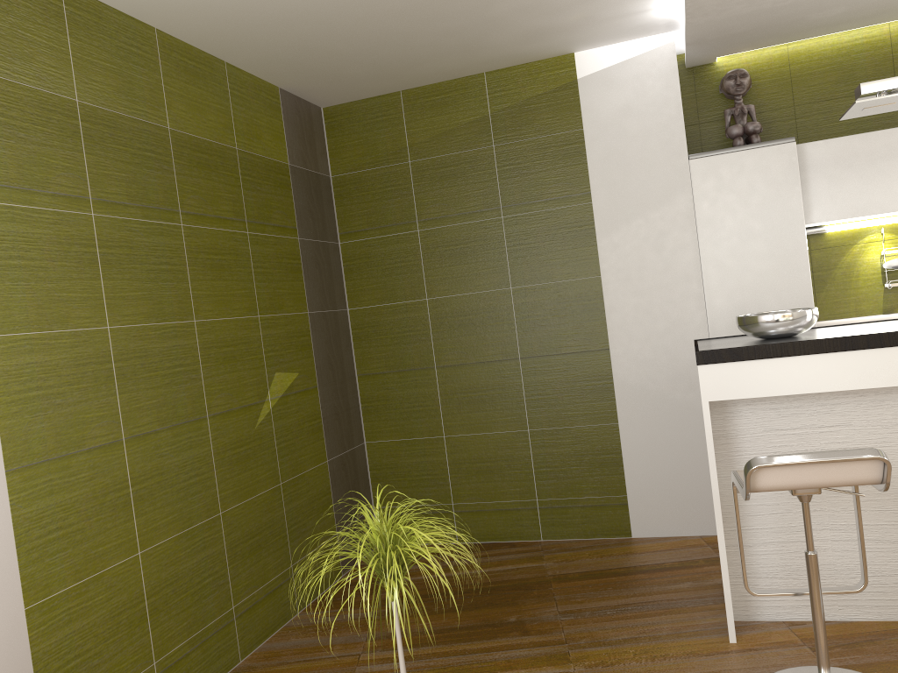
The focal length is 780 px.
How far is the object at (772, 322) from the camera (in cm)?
318.2
